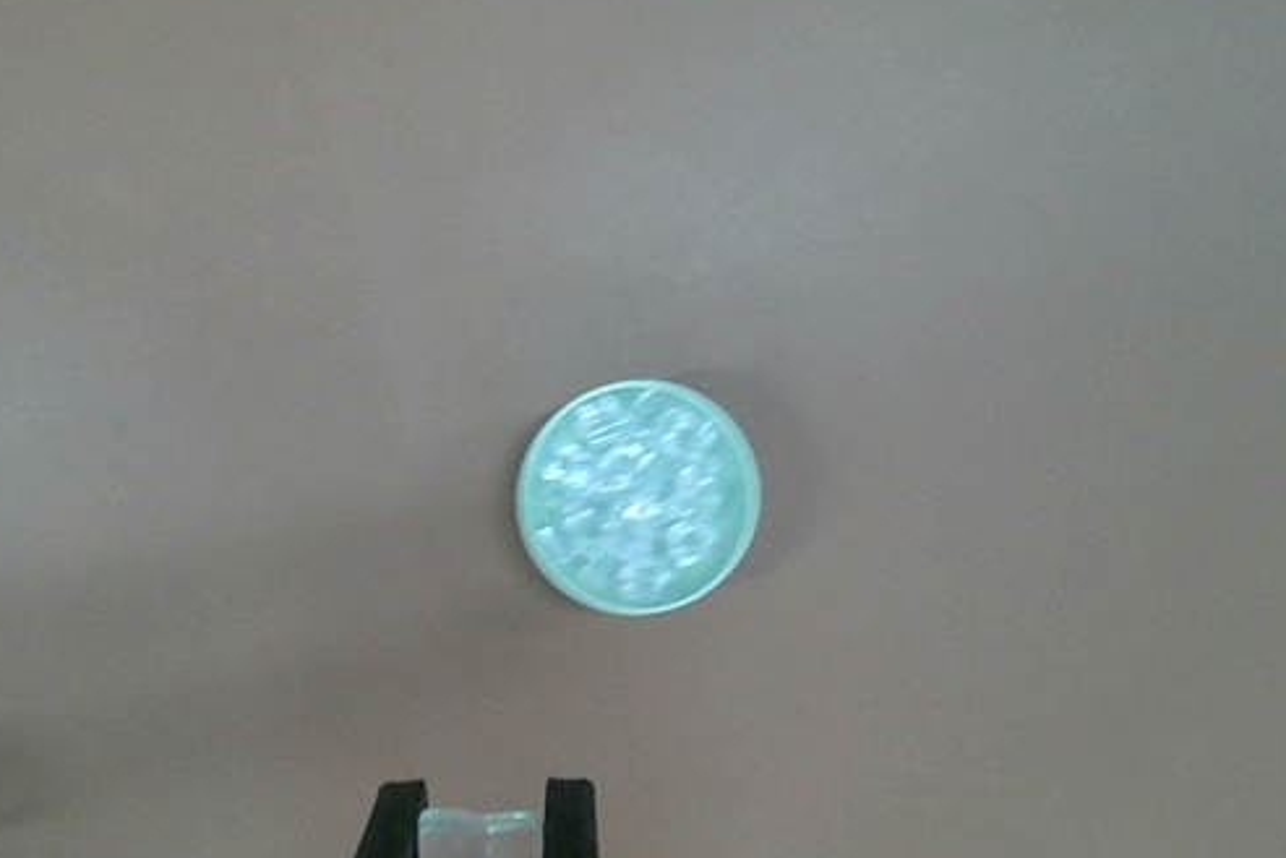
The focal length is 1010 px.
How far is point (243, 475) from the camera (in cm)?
63.6
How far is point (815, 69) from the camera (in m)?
0.583
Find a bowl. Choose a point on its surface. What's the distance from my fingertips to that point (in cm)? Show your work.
Where the fingertips would meet: pixel (484, 835), depth ≈ 16.4 cm
Bowl: pixel (640, 499), depth ≈ 58.5 cm
Ahead = object depth − fingertip depth = 58.5 − 16.4 = 42.1 cm
Right of the fingertips ≈ 6.2 cm
Down from the fingertips ≈ -4.2 cm
Straight-line distance = √(ahead² + right² + down²) = √(42.1² + 6.2² + (-4.2)²) = 42.8 cm
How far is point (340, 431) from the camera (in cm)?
62.8
